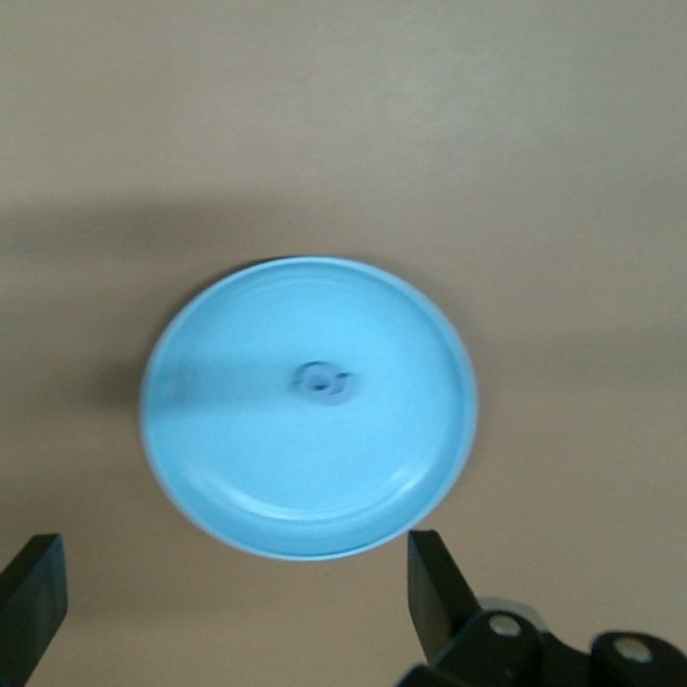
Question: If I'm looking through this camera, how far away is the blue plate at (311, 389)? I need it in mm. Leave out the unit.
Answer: 359

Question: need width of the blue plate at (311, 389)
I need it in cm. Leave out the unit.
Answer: 19.9

